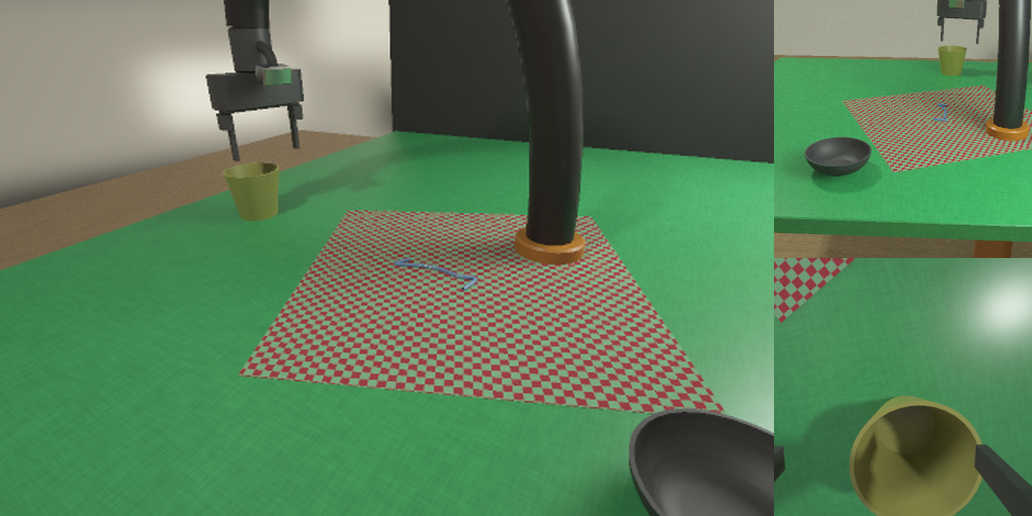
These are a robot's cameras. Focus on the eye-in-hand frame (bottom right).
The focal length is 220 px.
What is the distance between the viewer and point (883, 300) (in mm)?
201

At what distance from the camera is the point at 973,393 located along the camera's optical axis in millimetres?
224

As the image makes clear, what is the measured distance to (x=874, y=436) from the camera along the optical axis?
0.203 metres

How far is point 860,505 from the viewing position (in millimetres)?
235

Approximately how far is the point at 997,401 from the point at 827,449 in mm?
182

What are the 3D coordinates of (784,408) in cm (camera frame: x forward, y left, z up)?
(21.0, 11.9, -2.2)

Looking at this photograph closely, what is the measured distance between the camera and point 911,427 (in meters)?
0.220

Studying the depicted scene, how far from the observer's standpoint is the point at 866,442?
17.6cm

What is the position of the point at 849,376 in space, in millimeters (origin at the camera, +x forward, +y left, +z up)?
(210, 53, 11)

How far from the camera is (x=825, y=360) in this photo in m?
0.205

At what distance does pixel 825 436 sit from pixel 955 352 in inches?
6.13

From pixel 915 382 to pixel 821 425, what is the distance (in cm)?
10.5

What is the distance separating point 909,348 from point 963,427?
3.67 inches

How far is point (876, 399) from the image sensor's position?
216 mm

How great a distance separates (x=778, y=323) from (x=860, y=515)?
0.217m

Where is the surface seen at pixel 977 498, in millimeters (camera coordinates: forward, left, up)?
(246, -82, -124)

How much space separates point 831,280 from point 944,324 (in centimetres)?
11.2

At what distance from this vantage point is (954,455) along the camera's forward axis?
182mm
